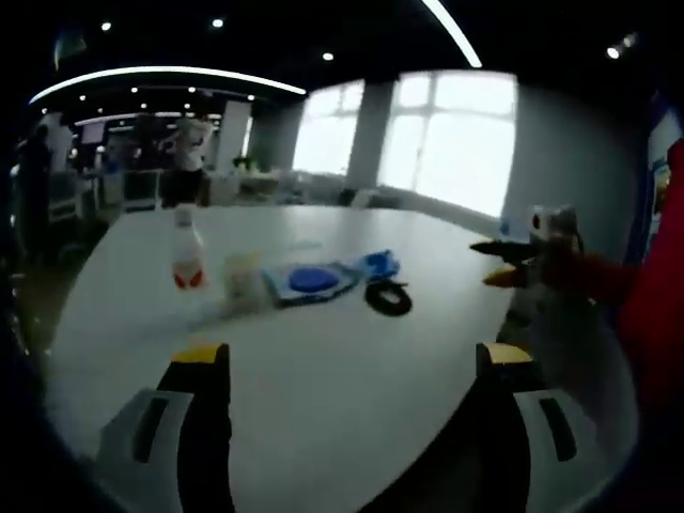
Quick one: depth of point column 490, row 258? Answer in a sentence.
As far as I can tell, point column 490, row 258 is 102.7 cm from the camera.
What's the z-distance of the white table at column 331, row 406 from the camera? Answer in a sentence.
The z-distance from the camera to the white table at column 331, row 406 is 21.2 cm.
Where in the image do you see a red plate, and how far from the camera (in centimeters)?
I don't see a red plate.
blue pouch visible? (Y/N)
Y.
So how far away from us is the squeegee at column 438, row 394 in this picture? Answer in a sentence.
The camera can't see the squeegee from here.
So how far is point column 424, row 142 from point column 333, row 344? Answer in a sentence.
The 3D distance between point column 424, row 142 and point column 333, row 344 comes to 284.6 cm.
